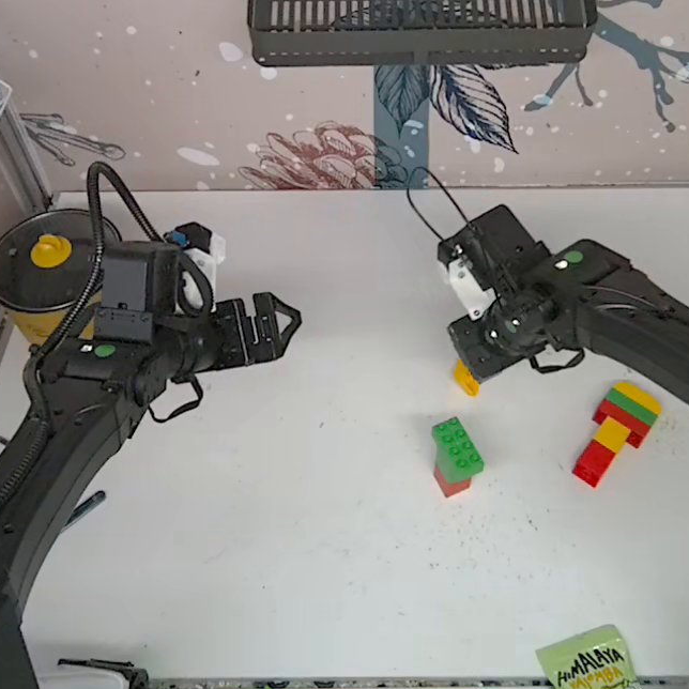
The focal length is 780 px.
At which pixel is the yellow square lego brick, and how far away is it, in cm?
(611, 432), 94.8 cm
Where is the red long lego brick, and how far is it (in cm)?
(637, 429), 93.9 cm
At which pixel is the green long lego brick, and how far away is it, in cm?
(644, 414), 95.5 cm
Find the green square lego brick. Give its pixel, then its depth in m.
(455, 469), 0.847 m
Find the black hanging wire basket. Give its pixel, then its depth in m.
(382, 5), 1.080 m
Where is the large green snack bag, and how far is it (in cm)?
(593, 673), 78.3 cm
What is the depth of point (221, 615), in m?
0.84
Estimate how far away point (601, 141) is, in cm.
120.8
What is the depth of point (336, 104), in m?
1.16
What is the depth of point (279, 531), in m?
0.89
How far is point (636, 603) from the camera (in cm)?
84.0
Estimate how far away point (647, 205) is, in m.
1.25
